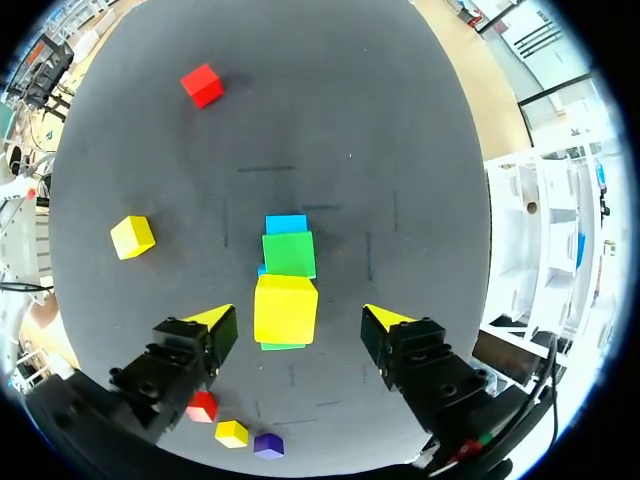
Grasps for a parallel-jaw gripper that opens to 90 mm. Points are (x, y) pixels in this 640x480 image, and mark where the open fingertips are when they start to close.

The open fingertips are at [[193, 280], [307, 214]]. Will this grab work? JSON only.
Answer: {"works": false, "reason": "misses"}

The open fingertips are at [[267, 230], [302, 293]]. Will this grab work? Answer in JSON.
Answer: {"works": false, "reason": "finger_hits_object"}

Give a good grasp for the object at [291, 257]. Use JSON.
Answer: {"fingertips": [[243, 275], [326, 280]]}

